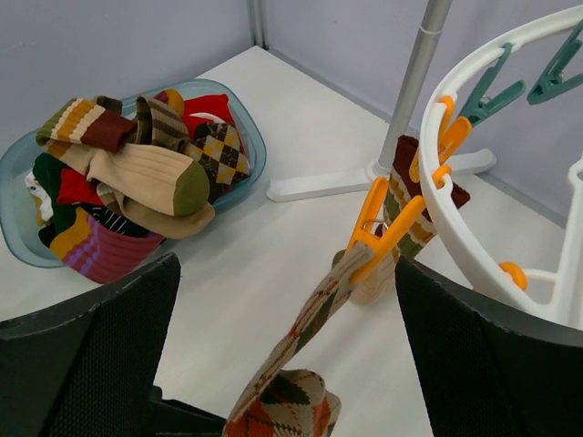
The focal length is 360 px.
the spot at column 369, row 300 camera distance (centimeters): 46
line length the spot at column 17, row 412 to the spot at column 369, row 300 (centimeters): 42
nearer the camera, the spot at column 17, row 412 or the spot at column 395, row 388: spot at column 17, row 412
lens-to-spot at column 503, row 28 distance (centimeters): 45
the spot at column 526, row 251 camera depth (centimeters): 50
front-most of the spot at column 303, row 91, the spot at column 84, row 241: spot at column 84, row 241
